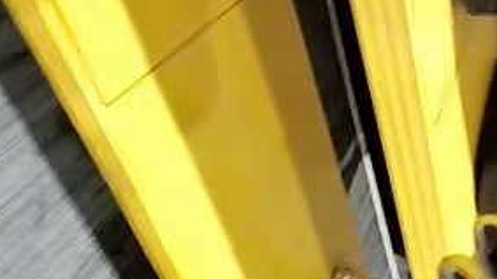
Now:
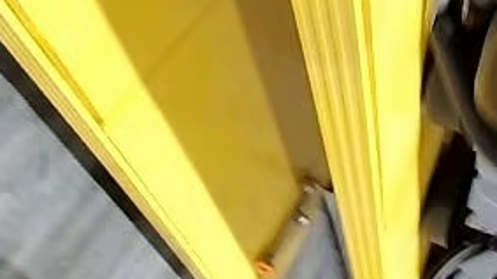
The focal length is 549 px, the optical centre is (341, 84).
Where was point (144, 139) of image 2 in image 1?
[155, 146]
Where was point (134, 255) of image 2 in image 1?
out of view
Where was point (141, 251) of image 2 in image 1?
out of view
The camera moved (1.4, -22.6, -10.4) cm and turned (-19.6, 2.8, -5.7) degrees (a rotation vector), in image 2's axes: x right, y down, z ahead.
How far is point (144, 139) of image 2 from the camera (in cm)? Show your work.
In image 1: (155, 146)
Lens distortion: small
With the camera's turn undone = (155, 146) rotated by (19.6, -2.8, 5.7) degrees = (123, -66)
Disparity in y = -66 − 139 = -205 px
Pixels from centre = -66 − 84 = -150 px
Depth = (focal length × move down − pixels from centre × move ahead) ÷ disparity = (549 × (-22.6) − (-150) × (-10.4)) ÷ (-205) = (-12407.4 − 1560) ÷ (-205) = -13967.4 ÷ (-205) = 68.1 cm
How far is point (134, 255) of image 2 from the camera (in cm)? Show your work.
In image 1: out of view, so can't triangulate
Depth ≈ 100.3 cm
